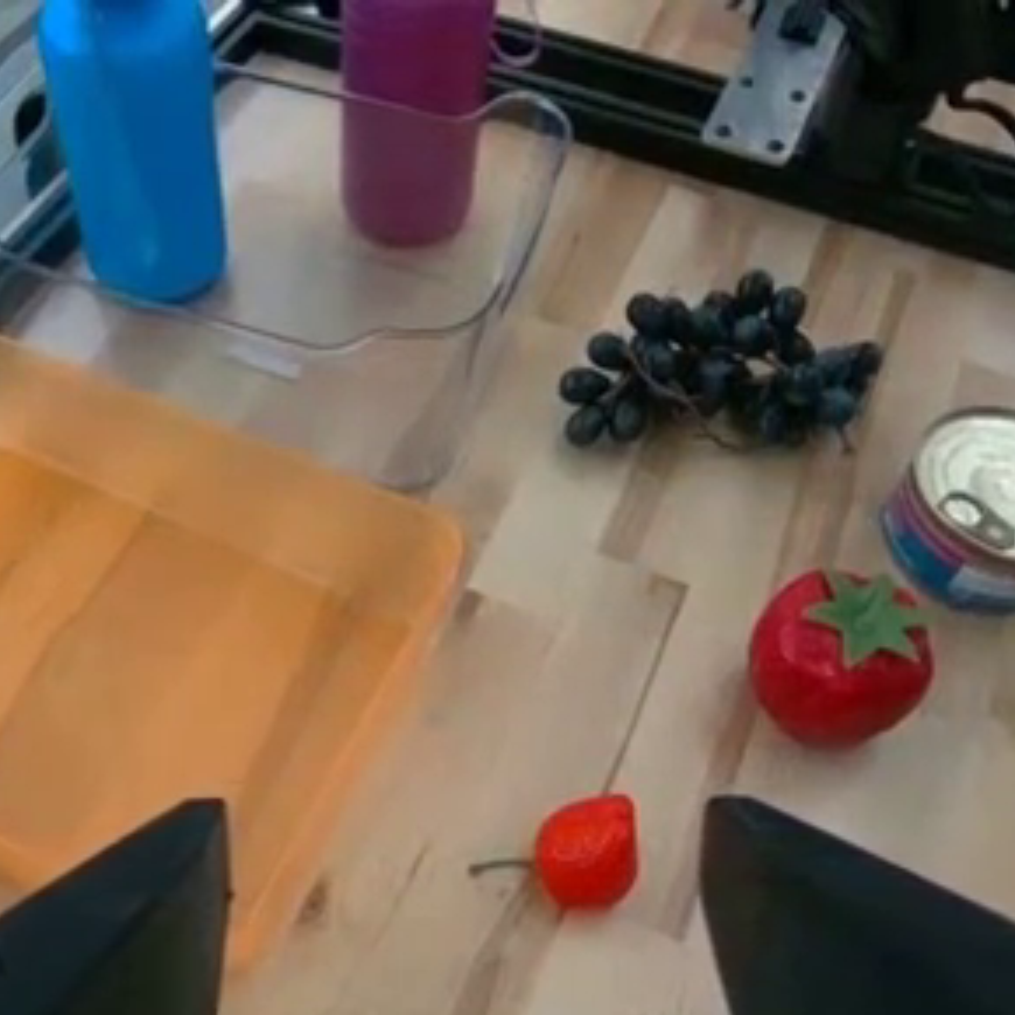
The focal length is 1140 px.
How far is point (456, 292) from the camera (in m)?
0.59
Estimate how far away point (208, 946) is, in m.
0.10
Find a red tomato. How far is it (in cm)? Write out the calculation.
Pixel: (838, 642)
Endpoints: (758, 690), (919, 621)
Apparent span = √((919 − 758)² + (690 − 621)²) = 175 px
Actual span ≈ 6.2 cm
Depth = focal length × actual span / apparent span = 1140 × 6.2 / 175 = 40.4 cm
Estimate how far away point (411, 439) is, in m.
0.54
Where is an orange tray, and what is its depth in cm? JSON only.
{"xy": [68, 614], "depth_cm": 48.0}
